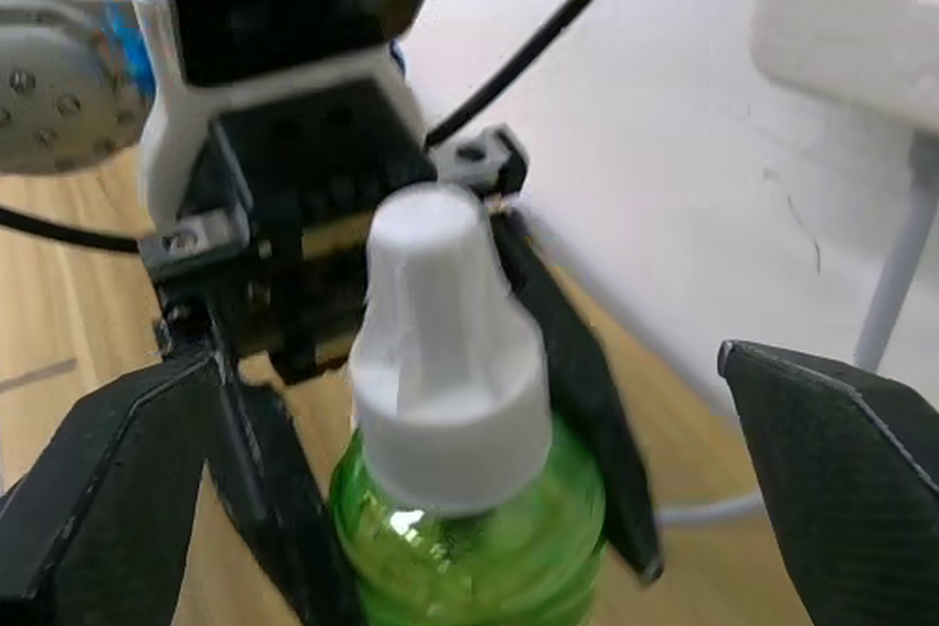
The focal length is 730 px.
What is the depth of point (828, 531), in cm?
7.9
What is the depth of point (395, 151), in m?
0.14
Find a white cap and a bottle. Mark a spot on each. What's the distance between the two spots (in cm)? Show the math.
White cap: pixel (446, 360), depth ≈ 9.2 cm
Bottle: pixel (468, 500), depth ≈ 9.7 cm
Gap across the image ≈ 1.9 cm
Depth gap = 9.7 − 9.2 = 0.5 cm
Straight-line distance = √(gap across the image² + depth gap²) = √(1.9² + 0.5²) = 2.0 cm
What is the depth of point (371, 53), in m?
0.14
